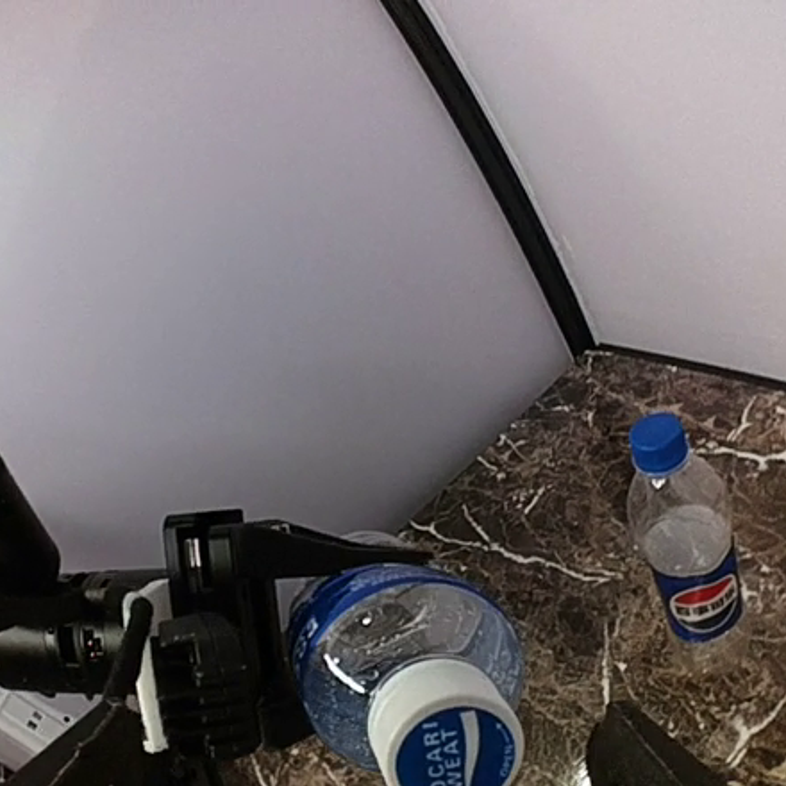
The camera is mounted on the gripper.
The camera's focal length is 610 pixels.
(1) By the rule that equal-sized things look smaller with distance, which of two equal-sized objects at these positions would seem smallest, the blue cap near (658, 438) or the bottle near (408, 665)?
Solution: the blue cap
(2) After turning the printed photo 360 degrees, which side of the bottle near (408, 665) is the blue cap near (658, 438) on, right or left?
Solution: right
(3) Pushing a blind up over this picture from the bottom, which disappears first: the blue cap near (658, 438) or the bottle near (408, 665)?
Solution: the bottle
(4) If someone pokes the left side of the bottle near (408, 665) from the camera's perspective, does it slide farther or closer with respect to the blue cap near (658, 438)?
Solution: closer
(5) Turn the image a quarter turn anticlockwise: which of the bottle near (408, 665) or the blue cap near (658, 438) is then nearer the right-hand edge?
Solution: the bottle
